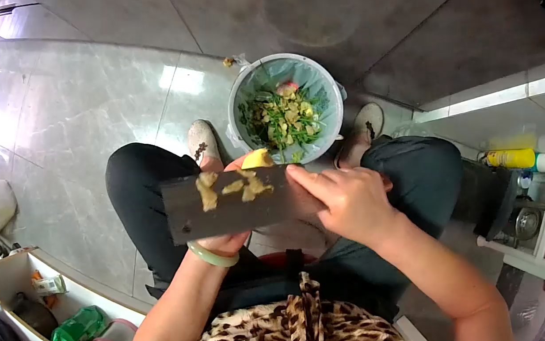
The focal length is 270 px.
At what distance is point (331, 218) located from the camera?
304 mm

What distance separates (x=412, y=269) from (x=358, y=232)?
96 millimetres

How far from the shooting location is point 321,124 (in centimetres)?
69.4

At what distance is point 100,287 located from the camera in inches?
31.62

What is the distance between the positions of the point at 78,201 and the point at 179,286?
833 mm

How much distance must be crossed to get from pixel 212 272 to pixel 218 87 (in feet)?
2.121

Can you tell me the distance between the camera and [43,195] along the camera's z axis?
0.855 metres

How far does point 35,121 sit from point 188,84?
2.609 feet

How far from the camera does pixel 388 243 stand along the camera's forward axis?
29.7 centimetres

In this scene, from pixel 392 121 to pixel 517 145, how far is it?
0.526 meters

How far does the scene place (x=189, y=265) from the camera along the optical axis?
0.325 m

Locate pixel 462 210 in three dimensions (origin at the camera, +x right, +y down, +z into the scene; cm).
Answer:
(78.1, 18.0, 91.3)

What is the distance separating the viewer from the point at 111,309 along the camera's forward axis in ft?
2.693

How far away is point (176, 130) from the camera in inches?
33.12

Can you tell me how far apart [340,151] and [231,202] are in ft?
2.019

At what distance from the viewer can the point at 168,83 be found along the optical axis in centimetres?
84.8

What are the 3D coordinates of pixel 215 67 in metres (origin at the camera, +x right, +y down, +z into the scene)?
(-0.189, -0.340, 0.843)

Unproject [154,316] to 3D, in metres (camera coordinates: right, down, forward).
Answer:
(-0.156, 0.198, 0.300)
